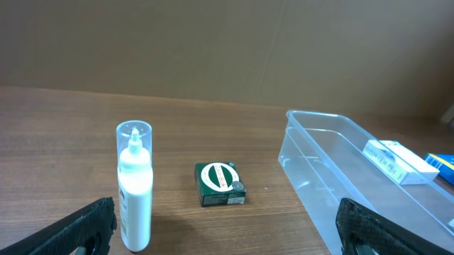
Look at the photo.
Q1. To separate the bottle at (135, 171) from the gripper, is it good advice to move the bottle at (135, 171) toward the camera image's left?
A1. Yes

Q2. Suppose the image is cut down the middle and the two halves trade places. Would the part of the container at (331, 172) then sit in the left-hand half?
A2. Yes

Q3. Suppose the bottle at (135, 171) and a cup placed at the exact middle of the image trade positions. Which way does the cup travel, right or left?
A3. Left

